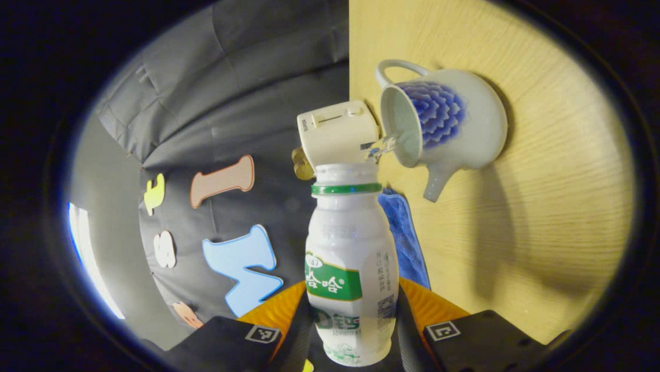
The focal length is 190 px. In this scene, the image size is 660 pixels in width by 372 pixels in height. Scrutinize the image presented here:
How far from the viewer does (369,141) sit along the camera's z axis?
0.412m

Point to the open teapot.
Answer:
[443, 124]

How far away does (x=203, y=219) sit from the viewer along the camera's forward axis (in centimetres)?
59.0

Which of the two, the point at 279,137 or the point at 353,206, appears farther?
the point at 279,137

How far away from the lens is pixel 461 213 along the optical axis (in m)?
0.176

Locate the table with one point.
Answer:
(537, 219)

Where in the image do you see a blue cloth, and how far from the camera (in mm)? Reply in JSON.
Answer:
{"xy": [406, 234], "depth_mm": 346}

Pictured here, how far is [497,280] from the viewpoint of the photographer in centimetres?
10.9

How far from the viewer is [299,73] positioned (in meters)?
0.680

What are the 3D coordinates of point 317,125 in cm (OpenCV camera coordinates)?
(-3.1, -15.5, 41.6)

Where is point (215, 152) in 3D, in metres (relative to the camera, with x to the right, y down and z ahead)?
(-0.474, -0.161, 0.674)

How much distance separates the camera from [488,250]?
130mm

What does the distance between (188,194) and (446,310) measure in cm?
86.4

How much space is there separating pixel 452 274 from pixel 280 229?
0.483 metres

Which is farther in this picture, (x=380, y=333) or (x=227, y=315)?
(x=227, y=315)

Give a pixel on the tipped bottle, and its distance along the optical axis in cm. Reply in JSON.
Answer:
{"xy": [351, 260], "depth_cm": 8.2}

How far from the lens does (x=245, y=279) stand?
0.509 m

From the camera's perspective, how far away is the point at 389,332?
0.088 m

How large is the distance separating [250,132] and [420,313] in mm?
776

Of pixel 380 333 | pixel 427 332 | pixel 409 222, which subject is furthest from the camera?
pixel 409 222

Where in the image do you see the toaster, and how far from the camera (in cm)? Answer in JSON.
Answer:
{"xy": [338, 132], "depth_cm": 40.4}

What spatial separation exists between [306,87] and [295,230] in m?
0.632
